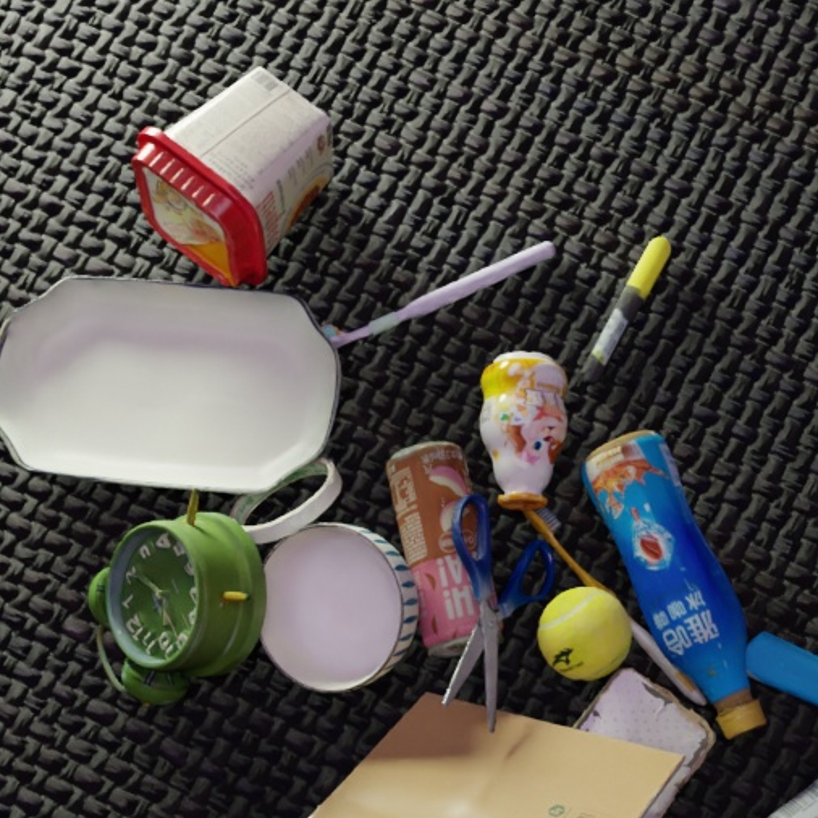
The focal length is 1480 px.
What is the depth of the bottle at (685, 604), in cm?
102.8
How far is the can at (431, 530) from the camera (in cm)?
105.2
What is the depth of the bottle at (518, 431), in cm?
106.3
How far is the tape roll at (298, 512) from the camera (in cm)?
106.1
